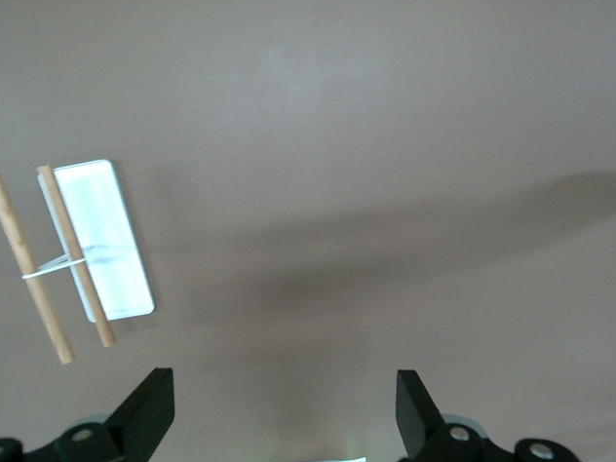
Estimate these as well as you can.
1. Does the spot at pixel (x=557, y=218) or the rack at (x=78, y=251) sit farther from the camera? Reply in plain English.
My answer is the spot at pixel (x=557, y=218).
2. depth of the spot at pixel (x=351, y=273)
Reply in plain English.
Approximately 57.7 cm.
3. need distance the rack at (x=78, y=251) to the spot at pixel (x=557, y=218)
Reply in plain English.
roughly 65.9 cm
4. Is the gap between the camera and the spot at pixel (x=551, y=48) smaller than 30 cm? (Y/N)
N
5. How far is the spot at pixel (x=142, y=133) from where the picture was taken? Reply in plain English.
Depth: 53.1 cm.
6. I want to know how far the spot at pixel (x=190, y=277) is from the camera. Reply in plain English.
58.1 cm.
